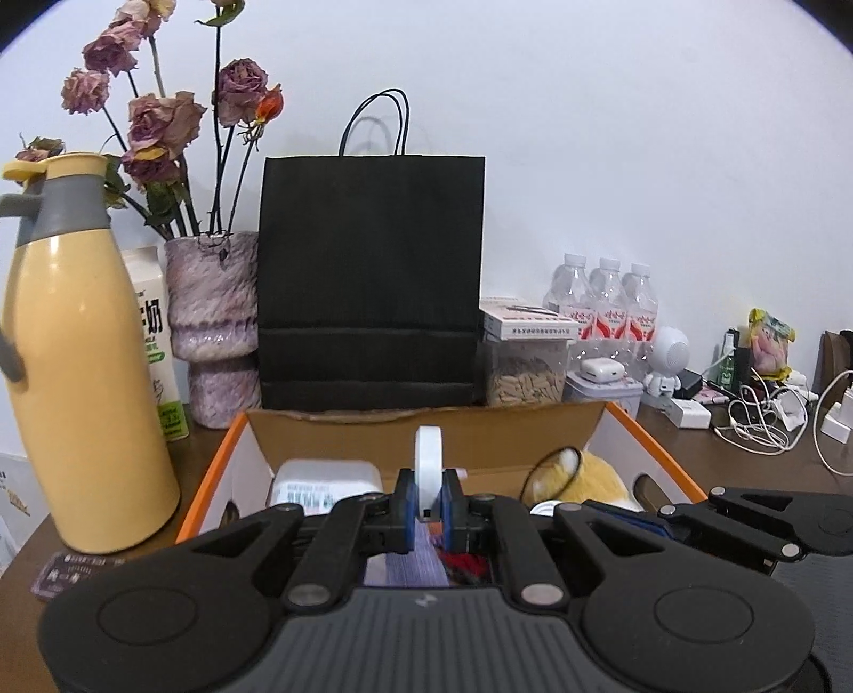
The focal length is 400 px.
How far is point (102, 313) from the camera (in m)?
0.21
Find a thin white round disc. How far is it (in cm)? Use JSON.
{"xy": [427, 458], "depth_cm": 13.5}
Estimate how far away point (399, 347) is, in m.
0.44
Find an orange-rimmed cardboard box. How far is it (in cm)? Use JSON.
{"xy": [205, 483], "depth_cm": 21.3}
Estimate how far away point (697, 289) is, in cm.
58.3
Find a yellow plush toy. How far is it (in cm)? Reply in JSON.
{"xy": [591, 474], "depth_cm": 23.1}
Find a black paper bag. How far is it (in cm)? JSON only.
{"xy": [370, 276], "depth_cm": 41.7}
